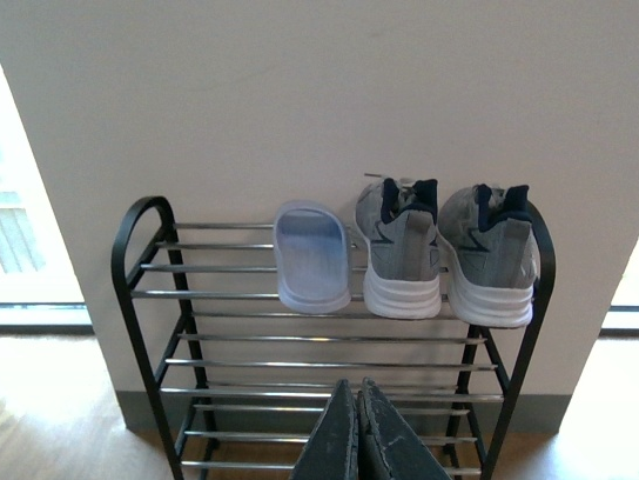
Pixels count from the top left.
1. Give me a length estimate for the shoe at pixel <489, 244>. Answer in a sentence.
My estimate is 153 mm.
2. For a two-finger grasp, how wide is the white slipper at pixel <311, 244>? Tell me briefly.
Maybe 86 mm.
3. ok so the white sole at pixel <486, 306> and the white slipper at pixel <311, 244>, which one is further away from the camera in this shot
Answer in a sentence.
The white slipper is the farther one.
